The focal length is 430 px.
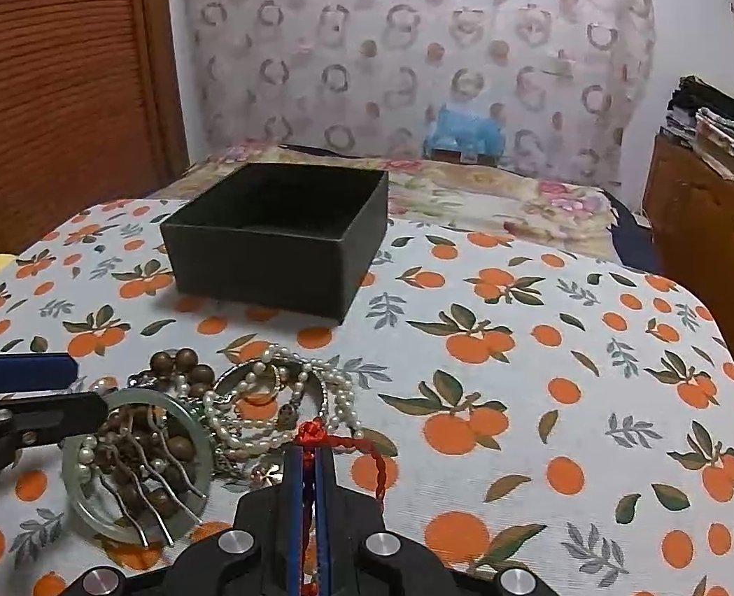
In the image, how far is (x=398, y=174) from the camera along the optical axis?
53.51 inches

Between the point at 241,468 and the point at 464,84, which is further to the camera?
the point at 464,84

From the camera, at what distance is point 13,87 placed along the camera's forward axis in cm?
65.3

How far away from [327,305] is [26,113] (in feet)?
3.274

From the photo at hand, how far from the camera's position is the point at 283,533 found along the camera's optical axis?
0.254ft

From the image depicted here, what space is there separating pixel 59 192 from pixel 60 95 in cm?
26.5

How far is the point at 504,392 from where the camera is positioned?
0.224 meters

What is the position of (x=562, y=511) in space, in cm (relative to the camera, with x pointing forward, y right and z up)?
(16.4, 9.2, -9.2)

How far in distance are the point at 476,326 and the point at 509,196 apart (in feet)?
3.678

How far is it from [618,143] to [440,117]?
90.3cm

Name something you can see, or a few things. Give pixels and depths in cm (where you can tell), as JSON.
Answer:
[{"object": "red cord bracelet", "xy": [380, 475]}, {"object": "metal hair comb", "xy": [163, 471], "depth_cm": 15.7}]

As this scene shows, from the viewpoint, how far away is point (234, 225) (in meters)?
0.352

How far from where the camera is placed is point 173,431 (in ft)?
0.568

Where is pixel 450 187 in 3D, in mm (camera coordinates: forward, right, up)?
(1302, 266, 347)

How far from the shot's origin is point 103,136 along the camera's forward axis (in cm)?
100.8

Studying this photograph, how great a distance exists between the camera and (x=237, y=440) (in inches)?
7.03

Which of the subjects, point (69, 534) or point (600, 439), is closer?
point (69, 534)

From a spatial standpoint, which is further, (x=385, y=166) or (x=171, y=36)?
(x=171, y=36)
